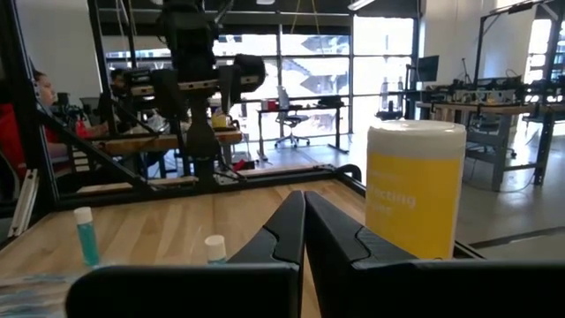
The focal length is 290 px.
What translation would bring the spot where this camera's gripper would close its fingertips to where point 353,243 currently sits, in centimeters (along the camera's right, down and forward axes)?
(0.6, 0.2, -4.2)

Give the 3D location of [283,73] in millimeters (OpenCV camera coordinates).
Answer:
(52, -1313, 4580)

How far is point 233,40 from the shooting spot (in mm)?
4363

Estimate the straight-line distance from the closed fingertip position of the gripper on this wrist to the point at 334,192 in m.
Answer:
0.627

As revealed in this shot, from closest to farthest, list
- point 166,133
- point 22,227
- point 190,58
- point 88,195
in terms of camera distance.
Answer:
point 190,58 < point 22,227 < point 88,195 < point 166,133

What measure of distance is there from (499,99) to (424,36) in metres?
1.792

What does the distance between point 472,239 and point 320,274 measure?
2.429 meters

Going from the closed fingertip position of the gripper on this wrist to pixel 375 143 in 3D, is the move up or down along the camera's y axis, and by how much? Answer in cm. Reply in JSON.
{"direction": "up", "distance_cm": 3.3}

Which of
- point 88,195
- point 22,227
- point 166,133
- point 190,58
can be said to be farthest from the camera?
point 166,133

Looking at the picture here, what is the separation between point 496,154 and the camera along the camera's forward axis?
2.863 metres

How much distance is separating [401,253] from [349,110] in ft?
16.404

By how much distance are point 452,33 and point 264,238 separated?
16.571 feet

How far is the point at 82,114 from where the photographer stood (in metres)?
1.744

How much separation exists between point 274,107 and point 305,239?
14.493 feet

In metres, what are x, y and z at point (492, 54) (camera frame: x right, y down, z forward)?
(2.566, -1.237, 3.457)

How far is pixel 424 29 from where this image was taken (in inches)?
169.76

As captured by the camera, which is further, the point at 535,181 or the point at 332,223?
the point at 535,181

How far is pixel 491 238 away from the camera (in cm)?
202.7

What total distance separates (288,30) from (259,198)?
425.4 centimetres

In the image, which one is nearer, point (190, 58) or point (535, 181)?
point (190, 58)

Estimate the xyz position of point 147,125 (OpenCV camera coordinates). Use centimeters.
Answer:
(-83.7, -19.3, 181.3)

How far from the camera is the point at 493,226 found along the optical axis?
217.0 cm

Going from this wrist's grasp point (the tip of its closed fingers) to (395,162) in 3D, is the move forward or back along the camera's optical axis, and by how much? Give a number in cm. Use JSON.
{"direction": "forward", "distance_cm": 19.8}

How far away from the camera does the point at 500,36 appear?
3.425 m

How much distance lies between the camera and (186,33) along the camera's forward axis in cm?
38.7

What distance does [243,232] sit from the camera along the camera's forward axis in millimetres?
539

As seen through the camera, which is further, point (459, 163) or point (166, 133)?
point (166, 133)
